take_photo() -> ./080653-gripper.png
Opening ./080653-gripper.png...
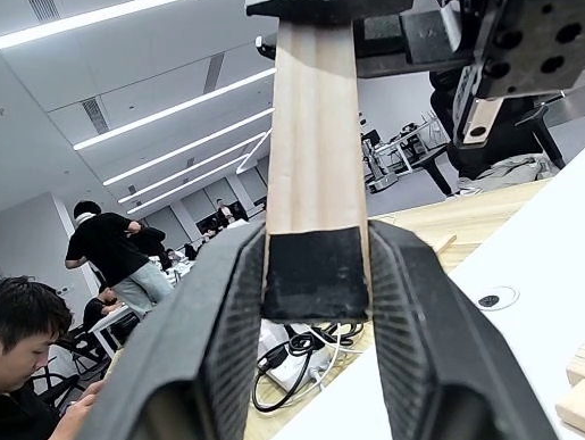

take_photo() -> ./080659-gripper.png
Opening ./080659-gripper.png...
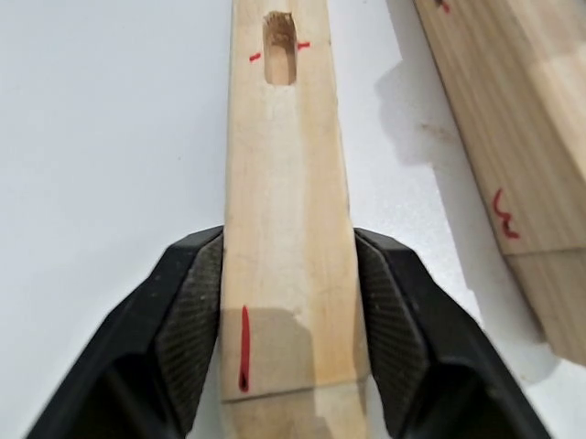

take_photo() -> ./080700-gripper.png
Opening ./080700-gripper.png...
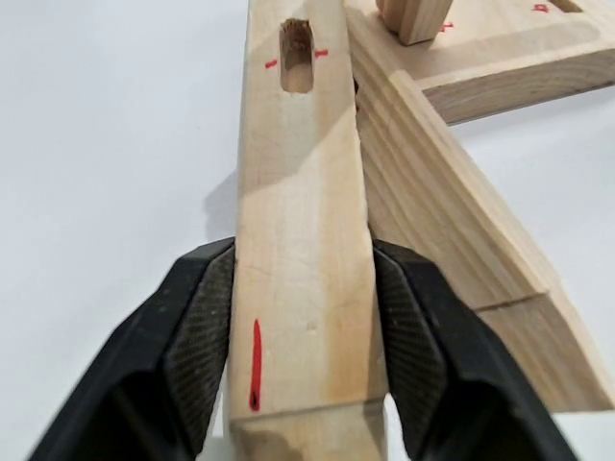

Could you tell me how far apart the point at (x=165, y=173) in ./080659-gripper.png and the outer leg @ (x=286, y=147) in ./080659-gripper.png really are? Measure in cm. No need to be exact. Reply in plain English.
Looks like 5 cm.
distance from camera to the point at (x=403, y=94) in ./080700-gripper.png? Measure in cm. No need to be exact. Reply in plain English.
The camera is 11 cm from the point at (x=403, y=94) in ./080700-gripper.png.
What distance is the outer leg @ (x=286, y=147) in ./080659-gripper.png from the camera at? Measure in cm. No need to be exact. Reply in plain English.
9 cm, roughly.
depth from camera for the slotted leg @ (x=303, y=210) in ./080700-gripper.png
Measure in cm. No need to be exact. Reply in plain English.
The camera is 9 cm from the slotted leg @ (x=303, y=210) in ./080700-gripper.png.
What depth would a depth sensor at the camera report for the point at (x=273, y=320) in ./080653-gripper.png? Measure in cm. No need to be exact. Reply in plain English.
The depth is 9 cm.
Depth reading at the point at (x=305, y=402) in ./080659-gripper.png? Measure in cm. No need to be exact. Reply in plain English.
Its depth is about 7 cm.
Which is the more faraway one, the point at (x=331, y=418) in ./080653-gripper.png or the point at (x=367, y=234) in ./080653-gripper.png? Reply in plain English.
The more distant is the point at (x=331, y=418) in ./080653-gripper.png.
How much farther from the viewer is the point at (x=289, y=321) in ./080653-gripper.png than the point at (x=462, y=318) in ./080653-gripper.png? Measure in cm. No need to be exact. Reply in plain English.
The gap is 3 cm.
